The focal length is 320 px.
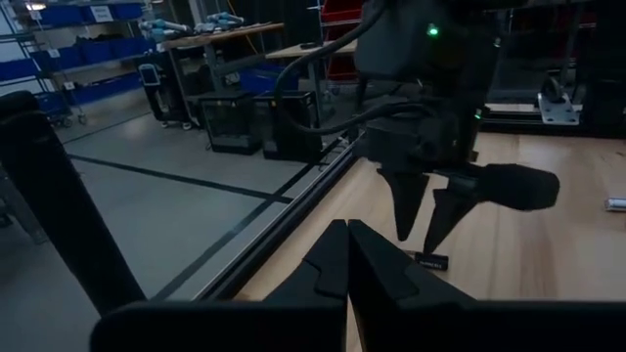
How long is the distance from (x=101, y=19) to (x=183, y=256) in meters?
4.70

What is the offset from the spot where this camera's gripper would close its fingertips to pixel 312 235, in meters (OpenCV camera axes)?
(-0.013, 0.051, 0.285)

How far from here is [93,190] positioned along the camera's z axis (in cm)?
262.5

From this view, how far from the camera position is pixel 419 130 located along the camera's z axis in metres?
0.23

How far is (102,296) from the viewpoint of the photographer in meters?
1.05

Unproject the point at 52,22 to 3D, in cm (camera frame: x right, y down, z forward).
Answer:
(-353.1, -209.6, 421.4)

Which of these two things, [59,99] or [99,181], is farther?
[59,99]

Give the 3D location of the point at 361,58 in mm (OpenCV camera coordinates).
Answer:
(36, -94, 245)

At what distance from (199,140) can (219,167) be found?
36.51 inches

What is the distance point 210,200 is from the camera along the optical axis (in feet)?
7.23

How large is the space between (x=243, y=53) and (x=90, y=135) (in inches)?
92.57

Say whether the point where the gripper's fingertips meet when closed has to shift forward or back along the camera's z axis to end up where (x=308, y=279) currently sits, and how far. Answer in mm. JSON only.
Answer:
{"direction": "back", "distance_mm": 45}

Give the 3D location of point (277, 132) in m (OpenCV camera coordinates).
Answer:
(-0.312, -0.383, 2.622)

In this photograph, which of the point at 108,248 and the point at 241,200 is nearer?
the point at 108,248

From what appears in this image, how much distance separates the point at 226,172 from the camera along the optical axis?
2.59 meters

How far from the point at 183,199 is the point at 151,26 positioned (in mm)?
2371

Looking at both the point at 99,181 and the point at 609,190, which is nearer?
the point at 609,190

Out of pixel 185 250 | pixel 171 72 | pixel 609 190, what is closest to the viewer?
pixel 609 190

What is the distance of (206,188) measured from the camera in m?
2.38

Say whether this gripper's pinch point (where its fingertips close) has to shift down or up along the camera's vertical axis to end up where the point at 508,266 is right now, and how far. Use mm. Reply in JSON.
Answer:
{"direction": "down", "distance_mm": 67}

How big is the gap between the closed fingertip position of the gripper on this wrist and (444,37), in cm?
18.0

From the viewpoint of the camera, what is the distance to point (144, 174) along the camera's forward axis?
2779mm

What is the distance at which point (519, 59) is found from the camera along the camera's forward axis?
281.0 cm

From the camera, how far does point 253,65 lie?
3.69 m

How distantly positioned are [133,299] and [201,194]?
1234mm

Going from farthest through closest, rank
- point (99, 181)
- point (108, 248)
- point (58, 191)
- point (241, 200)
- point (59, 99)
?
point (59, 99)
point (99, 181)
point (241, 200)
point (108, 248)
point (58, 191)

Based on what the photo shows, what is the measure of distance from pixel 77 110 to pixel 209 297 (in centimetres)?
556.3
